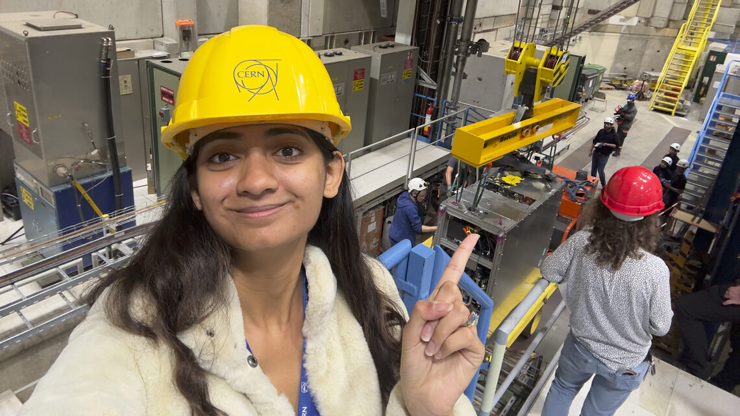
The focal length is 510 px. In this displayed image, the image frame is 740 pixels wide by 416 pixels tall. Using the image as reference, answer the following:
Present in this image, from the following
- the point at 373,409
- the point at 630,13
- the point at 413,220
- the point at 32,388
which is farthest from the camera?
the point at 630,13

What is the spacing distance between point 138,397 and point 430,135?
757 cm

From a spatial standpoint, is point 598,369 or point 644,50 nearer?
point 598,369

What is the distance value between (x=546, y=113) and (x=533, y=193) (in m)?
0.78

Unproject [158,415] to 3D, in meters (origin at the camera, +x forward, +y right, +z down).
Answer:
(1.11, -0.46, 0.45)

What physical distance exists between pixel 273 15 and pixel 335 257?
6.92m

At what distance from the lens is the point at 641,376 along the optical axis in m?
2.99

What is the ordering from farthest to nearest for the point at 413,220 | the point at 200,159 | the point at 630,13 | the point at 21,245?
the point at 630,13 > the point at 413,220 > the point at 21,245 > the point at 200,159

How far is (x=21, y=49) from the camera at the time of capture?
3.97 metres

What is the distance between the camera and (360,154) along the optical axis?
770 centimetres

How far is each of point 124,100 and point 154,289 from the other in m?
5.76

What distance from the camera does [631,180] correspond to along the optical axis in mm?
2900

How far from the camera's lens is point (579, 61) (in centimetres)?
1304

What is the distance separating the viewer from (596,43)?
65.4 ft

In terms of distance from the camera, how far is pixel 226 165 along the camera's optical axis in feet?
4.04

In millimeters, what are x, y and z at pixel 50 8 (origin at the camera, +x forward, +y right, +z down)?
(5848, -3665, -2292)

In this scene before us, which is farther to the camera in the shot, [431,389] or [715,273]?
[715,273]

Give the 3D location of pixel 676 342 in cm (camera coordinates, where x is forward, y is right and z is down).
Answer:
(624, 375, 165)

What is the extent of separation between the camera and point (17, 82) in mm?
4184

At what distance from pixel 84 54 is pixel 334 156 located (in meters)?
3.78

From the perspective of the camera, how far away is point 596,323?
2.94 meters

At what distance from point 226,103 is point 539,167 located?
489 cm

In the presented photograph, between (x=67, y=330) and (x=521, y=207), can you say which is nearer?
(x=67, y=330)
